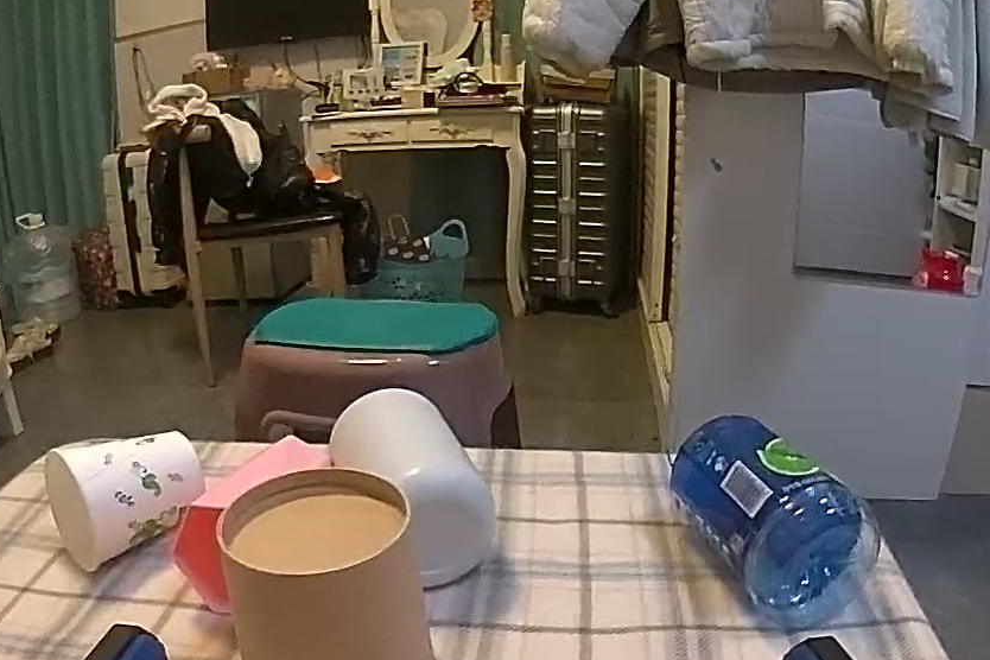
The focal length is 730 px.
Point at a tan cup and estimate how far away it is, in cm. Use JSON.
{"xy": [330, 619], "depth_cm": 24.0}
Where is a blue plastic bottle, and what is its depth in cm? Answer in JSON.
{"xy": [775, 535], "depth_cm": 30.5}
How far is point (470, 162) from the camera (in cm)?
245.9
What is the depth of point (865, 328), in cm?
118.7
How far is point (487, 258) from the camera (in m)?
2.581
